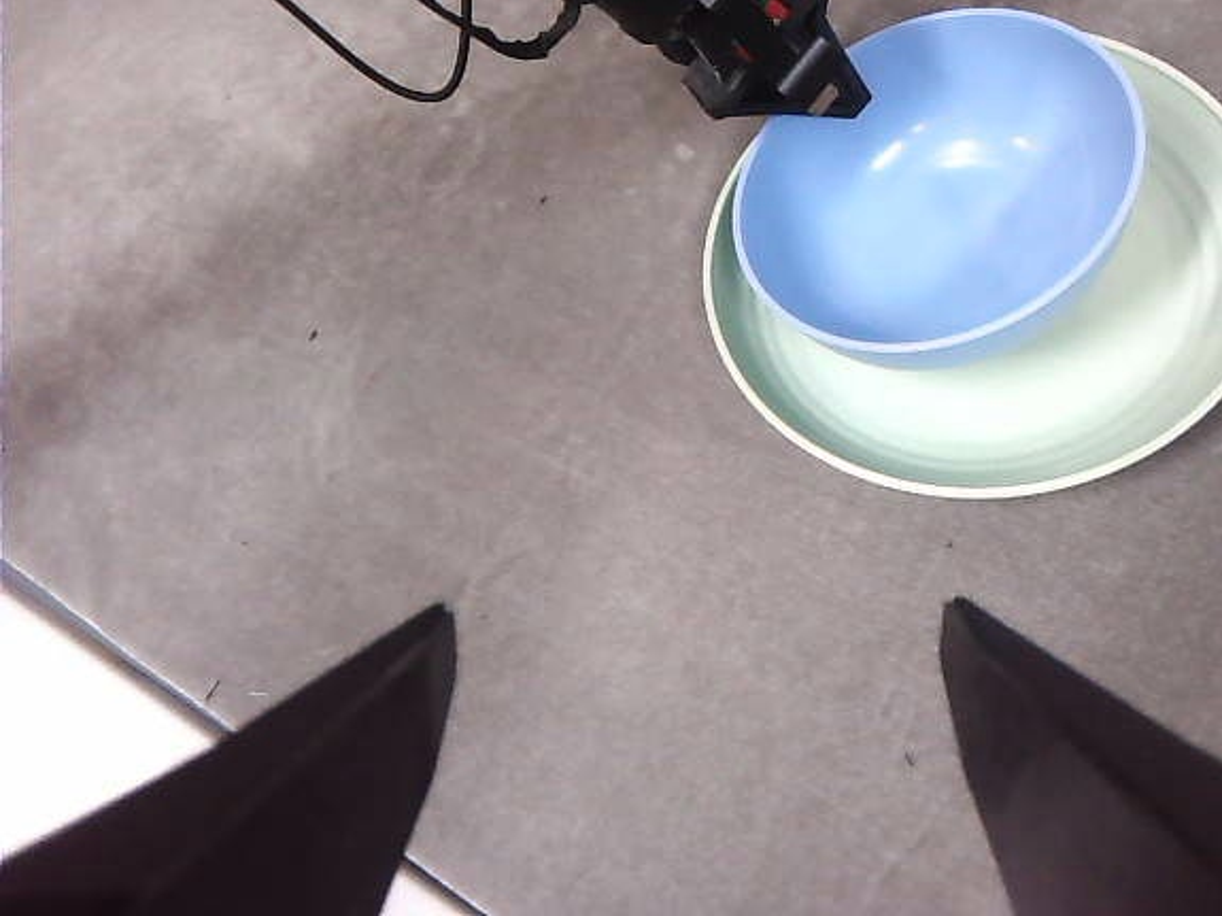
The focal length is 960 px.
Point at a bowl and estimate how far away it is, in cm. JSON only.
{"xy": [936, 183], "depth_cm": 37.9}
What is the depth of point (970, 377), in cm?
34.6
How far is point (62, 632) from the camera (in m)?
0.403
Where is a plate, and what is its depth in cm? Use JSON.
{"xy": [1148, 351], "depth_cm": 33.2}
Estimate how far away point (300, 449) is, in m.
0.413
